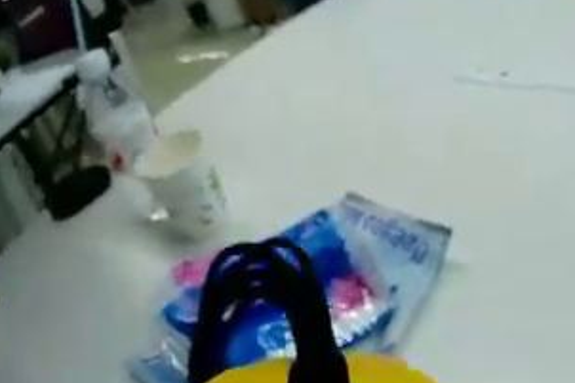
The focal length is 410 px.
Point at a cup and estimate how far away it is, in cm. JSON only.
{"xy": [174, 168], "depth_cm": 30.7}
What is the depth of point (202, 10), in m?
4.093
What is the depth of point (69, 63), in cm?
48.9
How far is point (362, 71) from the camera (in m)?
0.542
